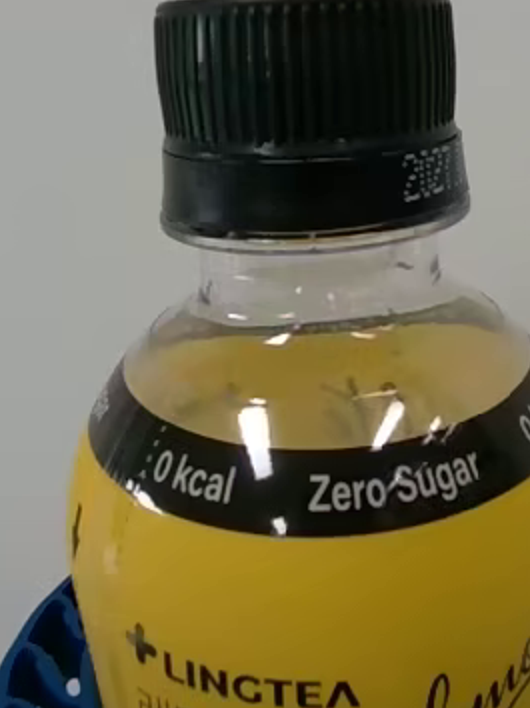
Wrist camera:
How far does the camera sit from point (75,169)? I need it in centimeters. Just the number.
28
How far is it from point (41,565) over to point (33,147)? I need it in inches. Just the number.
6
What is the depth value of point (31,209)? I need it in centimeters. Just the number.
29
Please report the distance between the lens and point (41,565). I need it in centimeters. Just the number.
33
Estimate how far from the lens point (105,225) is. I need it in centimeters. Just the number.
28
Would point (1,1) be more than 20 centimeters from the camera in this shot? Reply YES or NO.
YES.
